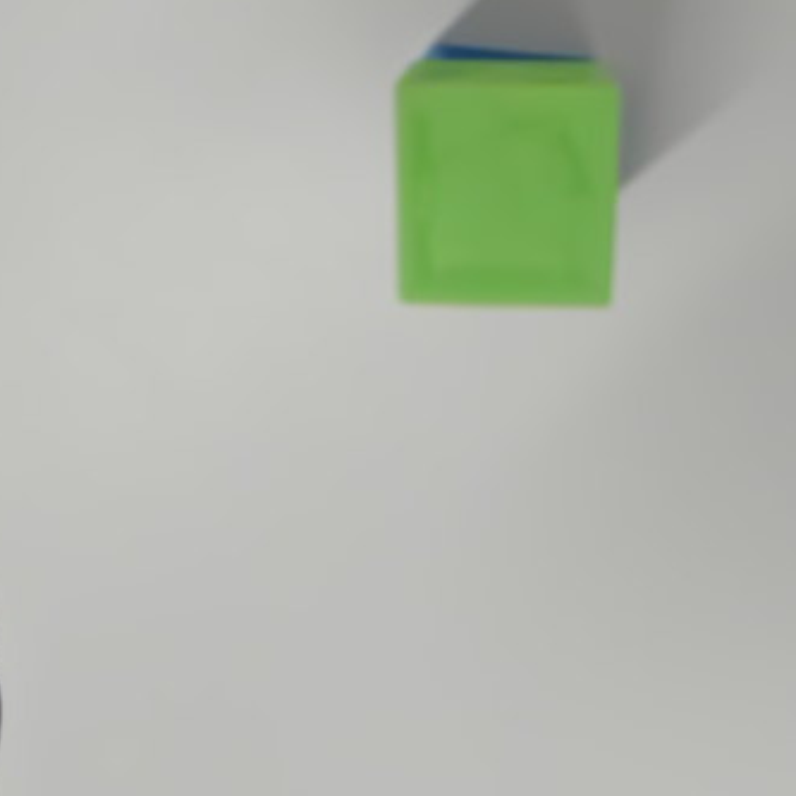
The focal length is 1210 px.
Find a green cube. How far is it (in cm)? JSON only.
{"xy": [510, 142], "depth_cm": 28.9}
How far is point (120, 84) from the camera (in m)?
0.388
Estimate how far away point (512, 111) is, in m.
0.287
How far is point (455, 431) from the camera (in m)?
0.423
